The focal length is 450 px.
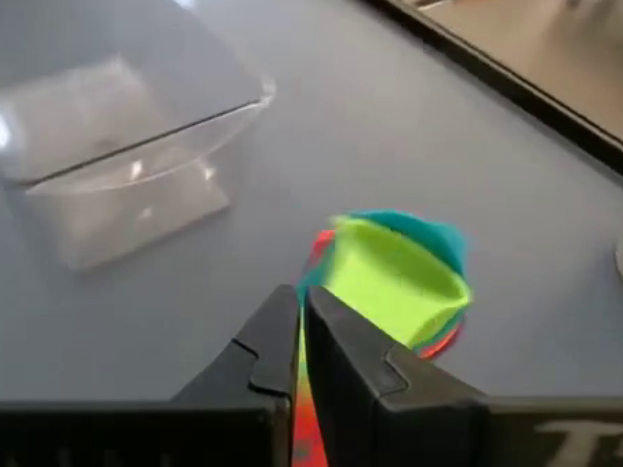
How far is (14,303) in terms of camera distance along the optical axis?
264 mm

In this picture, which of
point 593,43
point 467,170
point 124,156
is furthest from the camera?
point 593,43

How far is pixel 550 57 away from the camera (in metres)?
2.370

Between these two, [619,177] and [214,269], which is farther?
[619,177]

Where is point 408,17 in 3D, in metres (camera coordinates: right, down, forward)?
(0.109, -0.246, 0.527)

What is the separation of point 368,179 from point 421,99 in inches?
5.12

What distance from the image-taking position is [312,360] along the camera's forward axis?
97 mm

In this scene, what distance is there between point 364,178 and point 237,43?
0.212m

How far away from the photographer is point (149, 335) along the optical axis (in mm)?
268

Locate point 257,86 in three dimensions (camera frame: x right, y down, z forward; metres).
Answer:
(-0.036, -0.094, 0.288)

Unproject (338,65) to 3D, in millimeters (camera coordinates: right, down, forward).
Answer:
(26, -172, 468)

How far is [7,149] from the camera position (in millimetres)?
332

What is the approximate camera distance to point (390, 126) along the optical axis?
0.424m

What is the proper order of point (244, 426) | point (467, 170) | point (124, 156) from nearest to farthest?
point (244, 426)
point (124, 156)
point (467, 170)

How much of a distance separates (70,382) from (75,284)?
64 mm

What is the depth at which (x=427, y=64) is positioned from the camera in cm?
49.4

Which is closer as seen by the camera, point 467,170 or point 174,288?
point 174,288

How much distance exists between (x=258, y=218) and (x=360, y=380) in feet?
0.901

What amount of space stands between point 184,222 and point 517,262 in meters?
0.251

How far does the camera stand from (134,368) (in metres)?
0.255

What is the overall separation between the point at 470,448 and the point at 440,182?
14.48 inches

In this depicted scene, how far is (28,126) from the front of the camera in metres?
0.350

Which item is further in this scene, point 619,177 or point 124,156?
point 619,177
